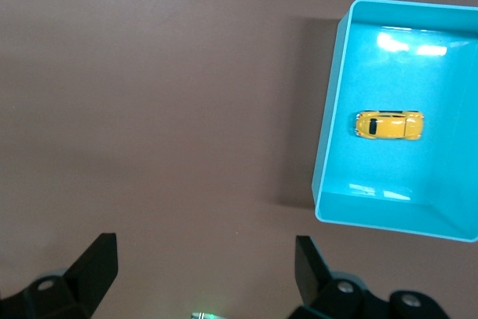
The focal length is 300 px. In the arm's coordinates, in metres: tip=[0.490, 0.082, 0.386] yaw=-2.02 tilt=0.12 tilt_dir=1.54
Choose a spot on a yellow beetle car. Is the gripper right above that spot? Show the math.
Yellow beetle car: pixel (374, 124)
Going straight down, the gripper lands at: (244, 129)
Offset right in the picture ≈ 0.209 m
Offset up in the picture ≈ 0.013 m
Picture right, in the arm's axes = (cos(yaw), sin(yaw)) = (cos(-2.02), sin(-2.02)) = (-0.434, -0.901)
Picture up, in the arm's axes = (-sin(yaw), cos(yaw)) = (0.901, -0.434)
Move = offset right × picture right + offset up × picture up = 0.209 × (-0.434, -0.901) + 0.013 × (0.901, -0.434) = (-0.079, -0.194) m
Goal = tip + move = (0.490, 0.082) + (-0.079, -0.194) = (0.411, -0.112) m
Distance to move = √((-0.079)² + (-0.194)²) = 0.209 m
Lined up (within 0.02 m)? 0.209 ≥ 0.02, so no
